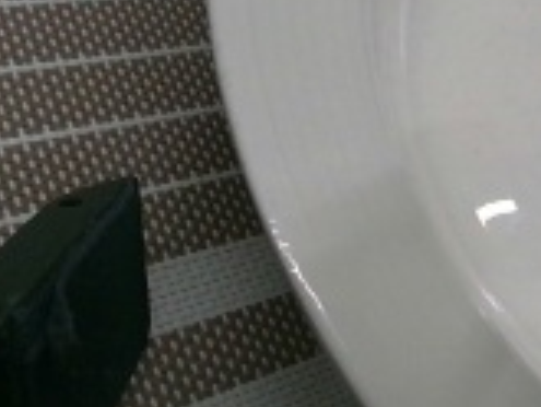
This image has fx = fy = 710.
How far from the camera would you say pixel (129, 251) is in centimetres? Return JSON.

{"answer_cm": 8.5}

How far do you reckon pixel (27, 320) is from pixel (129, 251) in centimetres? Return JSON.

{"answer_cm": 2.4}

Does pixel (27, 320) sit beyond the 10 centimetres mark from the camera? Return JSON.

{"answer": false}

Check whether pixel (119, 100) lies at a greater depth than pixel (431, 375). Return JSON.

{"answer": true}

So how far away from us is pixel (129, 103) in this picture in centimetres? Return JSON.

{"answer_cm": 12.5}

How far into the scene is pixel (414, 103), counting from the camera in centimetres? Return JSON.

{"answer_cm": 13.5}

